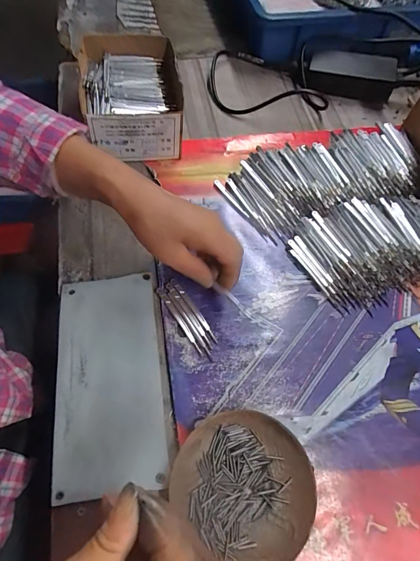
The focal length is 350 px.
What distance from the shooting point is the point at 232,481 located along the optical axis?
0.293 m

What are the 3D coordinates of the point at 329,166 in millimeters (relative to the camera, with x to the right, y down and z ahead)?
(150, -142, 433)

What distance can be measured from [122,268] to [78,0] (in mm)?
528

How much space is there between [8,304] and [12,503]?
232 millimetres

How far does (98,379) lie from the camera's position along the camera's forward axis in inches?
12.63

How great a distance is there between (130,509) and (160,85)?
0.489m

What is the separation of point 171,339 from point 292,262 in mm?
166

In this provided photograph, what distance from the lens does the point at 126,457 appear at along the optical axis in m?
0.296

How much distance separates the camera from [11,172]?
0.330 meters

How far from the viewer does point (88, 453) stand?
29.3 cm

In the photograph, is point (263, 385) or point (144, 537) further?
point (263, 385)

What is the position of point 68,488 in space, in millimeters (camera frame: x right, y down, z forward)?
(-115, 170, 282)

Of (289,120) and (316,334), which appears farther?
(289,120)

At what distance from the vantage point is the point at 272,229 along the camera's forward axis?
1.380 feet

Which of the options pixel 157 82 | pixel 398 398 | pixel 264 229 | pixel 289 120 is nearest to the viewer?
pixel 398 398

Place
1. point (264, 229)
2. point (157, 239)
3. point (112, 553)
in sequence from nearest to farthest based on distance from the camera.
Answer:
point (112, 553) < point (157, 239) < point (264, 229)

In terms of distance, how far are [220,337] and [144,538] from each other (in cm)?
19.3

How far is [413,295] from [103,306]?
343mm

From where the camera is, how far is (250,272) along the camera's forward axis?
0.392m

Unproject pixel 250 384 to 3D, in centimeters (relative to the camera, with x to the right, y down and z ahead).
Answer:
(4.0, 10.2, 33.8)

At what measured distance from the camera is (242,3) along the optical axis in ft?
1.752

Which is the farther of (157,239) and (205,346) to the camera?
(205,346)

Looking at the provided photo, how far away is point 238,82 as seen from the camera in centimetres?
53.7
